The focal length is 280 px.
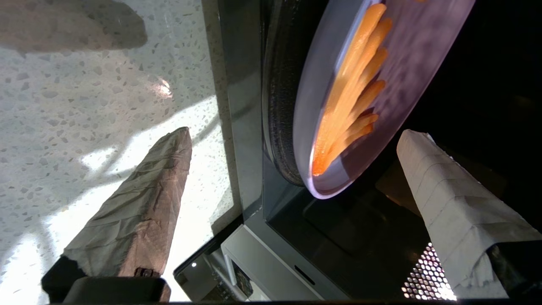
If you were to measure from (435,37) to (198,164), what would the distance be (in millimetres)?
221

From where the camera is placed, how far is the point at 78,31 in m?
0.117

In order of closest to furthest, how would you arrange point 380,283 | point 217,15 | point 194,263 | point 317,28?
point 317,28 → point 217,15 → point 380,283 → point 194,263

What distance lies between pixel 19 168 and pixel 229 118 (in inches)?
5.10

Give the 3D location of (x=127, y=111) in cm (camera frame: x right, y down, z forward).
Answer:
(-7.9, -2.5, 15.3)

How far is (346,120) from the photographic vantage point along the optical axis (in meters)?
0.186

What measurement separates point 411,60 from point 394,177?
0.111 meters

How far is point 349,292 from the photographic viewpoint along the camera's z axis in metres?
0.207

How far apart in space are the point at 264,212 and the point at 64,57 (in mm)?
169

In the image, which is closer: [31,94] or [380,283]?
[31,94]

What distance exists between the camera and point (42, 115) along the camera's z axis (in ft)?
0.405

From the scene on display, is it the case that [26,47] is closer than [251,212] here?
Yes

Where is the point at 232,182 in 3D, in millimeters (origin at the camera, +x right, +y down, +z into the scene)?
(-37, 27, 278)

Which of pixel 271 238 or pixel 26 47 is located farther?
pixel 271 238

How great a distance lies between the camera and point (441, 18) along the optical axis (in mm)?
215

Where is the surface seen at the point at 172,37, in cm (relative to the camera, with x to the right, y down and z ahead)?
(-5.2, -6.4, 14.8)

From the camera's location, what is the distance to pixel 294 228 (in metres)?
0.240

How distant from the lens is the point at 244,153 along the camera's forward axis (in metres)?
0.201

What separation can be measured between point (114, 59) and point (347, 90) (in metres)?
0.119

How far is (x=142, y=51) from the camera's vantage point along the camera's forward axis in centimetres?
14.0

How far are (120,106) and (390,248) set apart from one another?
0.223 metres

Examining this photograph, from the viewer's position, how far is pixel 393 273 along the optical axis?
8.47 inches

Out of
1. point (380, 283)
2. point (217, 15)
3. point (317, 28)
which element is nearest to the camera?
point (317, 28)
